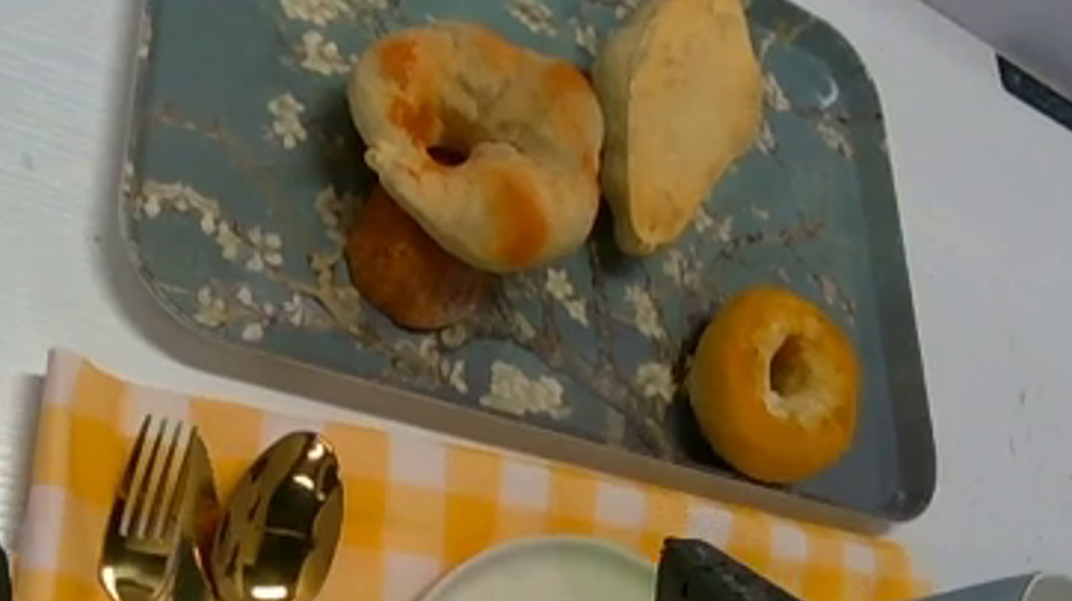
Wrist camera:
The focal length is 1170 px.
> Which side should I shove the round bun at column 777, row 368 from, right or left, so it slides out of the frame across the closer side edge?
left
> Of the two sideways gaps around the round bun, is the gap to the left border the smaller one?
no
